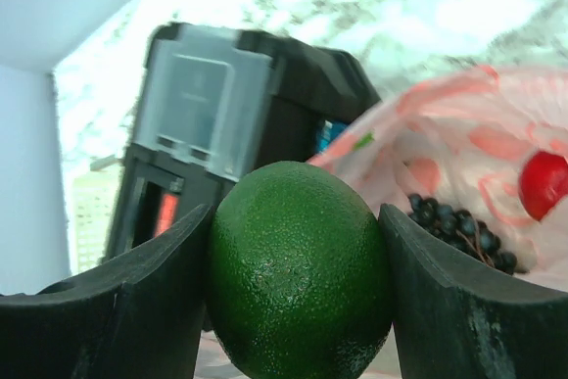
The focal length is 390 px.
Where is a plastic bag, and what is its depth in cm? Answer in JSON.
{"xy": [453, 159], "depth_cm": 41.8}
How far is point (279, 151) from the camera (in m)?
0.300
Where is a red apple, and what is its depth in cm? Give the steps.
Position in the image: (544, 182)
Edges: (527, 161), (558, 201)
Apparent size = √((558 - 527)² + (201 - 161)²) = 51 px
True size ≈ 4.3 cm
Distance from the camera = focal length × true size / apparent size = 390 × 4.3 / 51 = 32.9 cm
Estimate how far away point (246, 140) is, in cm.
30.2
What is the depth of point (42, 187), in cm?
83.8
